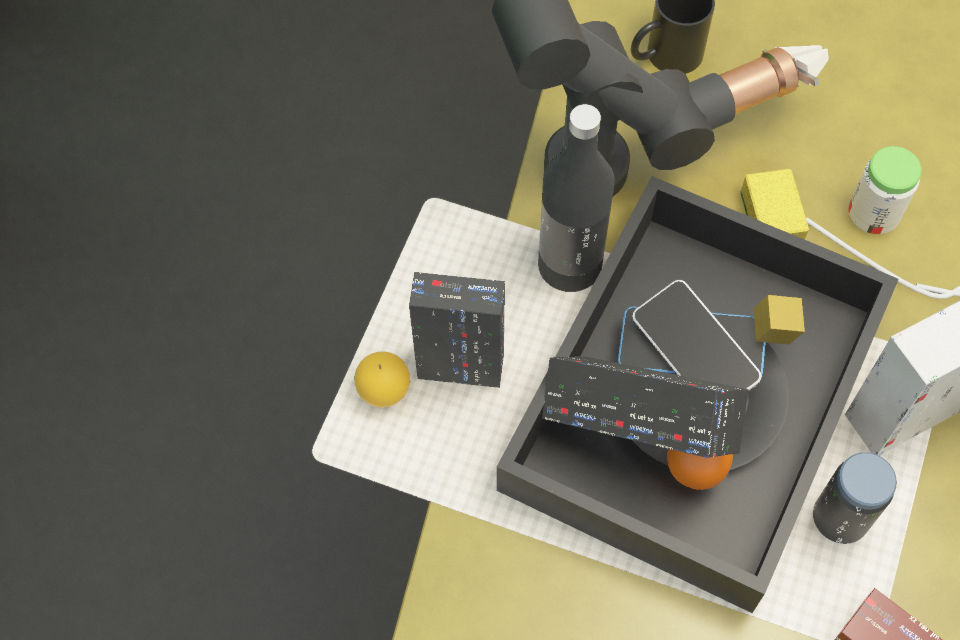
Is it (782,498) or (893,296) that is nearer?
(782,498)

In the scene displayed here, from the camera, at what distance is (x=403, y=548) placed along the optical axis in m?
2.299

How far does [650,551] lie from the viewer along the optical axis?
4.713 ft

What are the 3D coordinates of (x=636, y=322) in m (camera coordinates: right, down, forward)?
(0.174, 0.003, 1.539)

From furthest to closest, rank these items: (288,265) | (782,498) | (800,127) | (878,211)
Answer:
(288,265)
(800,127)
(878,211)
(782,498)

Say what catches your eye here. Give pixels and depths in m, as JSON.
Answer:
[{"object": "box", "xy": [458, 328], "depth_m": 1.439}, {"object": "phone", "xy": [694, 338], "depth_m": 1.520}]

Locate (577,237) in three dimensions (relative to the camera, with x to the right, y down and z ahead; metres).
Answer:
(0.106, -0.090, 1.503)

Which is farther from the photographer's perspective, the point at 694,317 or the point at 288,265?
the point at 288,265

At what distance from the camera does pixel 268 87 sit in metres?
2.717

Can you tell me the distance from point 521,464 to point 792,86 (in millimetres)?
540

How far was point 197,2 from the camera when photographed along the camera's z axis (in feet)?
9.226

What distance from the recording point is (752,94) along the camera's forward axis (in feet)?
5.204

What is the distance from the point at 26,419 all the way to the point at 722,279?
1.349 metres

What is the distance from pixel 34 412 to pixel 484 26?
3.765 feet

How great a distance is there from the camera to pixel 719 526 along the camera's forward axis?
1487mm

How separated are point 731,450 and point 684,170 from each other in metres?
0.435

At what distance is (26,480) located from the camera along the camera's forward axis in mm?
2358

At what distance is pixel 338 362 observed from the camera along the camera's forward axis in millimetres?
2451
